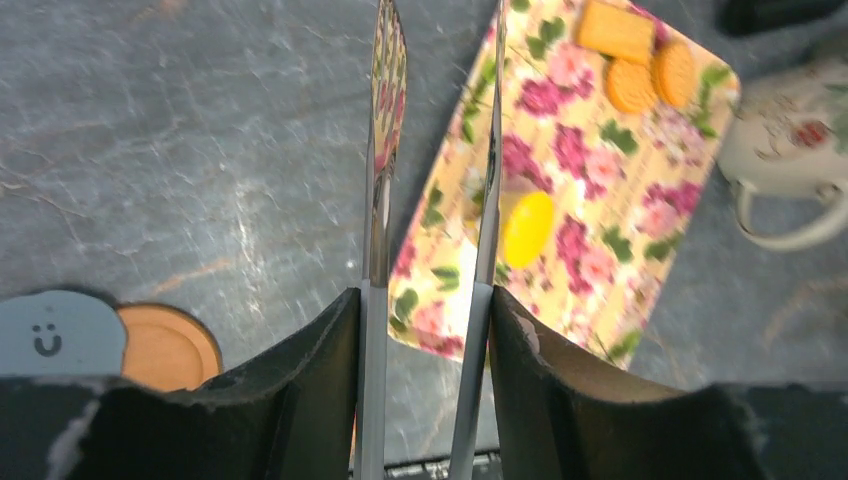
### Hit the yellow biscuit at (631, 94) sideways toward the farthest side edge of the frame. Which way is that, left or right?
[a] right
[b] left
b

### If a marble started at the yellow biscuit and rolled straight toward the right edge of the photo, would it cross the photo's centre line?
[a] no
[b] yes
a

